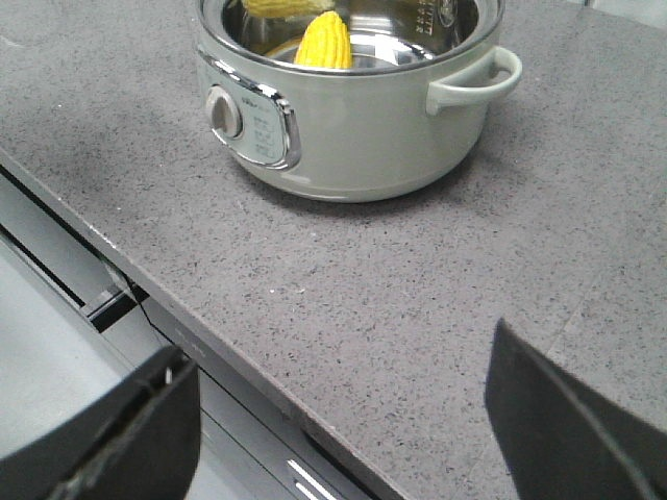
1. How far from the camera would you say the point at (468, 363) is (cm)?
34.0
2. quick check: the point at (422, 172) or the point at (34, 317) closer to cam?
point at (422, 172)
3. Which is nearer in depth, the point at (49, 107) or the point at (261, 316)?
point at (261, 316)
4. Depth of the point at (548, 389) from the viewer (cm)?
8.8
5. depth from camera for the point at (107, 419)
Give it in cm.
8.2
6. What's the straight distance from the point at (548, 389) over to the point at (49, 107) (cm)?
57.9
